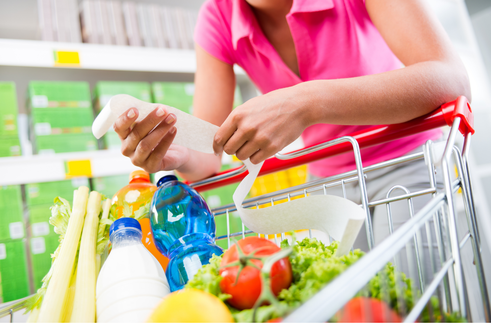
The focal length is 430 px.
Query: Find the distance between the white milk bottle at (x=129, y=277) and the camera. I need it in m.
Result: About 0.555m
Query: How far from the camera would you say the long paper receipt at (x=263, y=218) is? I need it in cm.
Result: About 68.5cm
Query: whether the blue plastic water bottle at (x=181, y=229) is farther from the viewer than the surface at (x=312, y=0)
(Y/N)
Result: N
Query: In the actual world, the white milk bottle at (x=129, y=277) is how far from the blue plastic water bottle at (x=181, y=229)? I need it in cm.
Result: About 16.2cm
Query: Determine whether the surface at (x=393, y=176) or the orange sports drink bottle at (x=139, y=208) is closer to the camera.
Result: The orange sports drink bottle at (x=139, y=208)
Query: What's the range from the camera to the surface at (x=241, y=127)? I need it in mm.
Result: About 693mm
